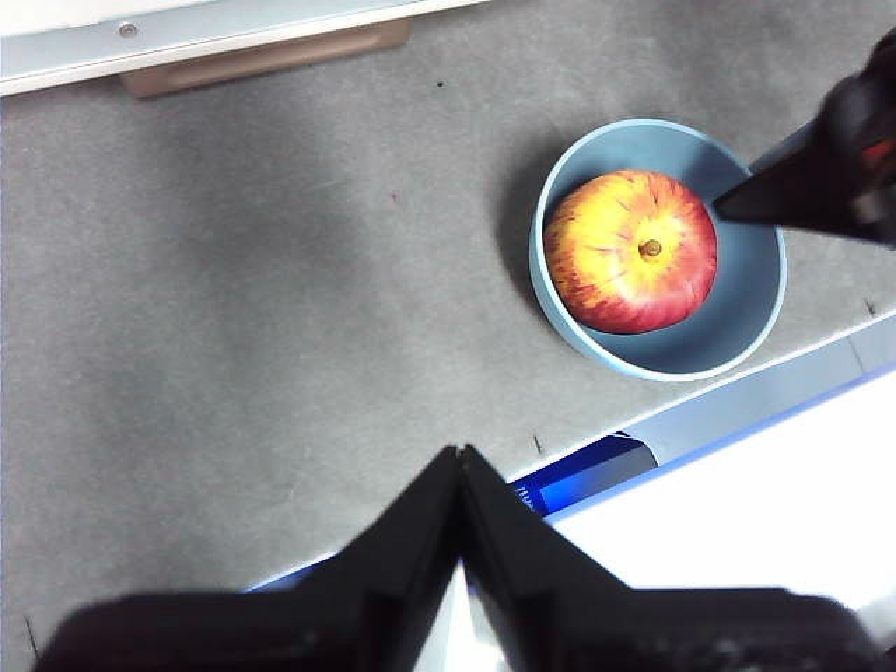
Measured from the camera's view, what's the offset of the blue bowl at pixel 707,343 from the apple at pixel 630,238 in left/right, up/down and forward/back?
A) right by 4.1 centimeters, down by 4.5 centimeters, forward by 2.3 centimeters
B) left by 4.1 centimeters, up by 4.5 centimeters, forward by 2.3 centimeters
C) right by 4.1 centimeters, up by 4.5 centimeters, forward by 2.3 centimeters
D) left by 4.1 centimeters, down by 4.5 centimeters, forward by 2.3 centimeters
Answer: A) right by 4.1 centimeters, down by 4.5 centimeters, forward by 2.3 centimeters
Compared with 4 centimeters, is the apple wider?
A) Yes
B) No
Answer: A) Yes
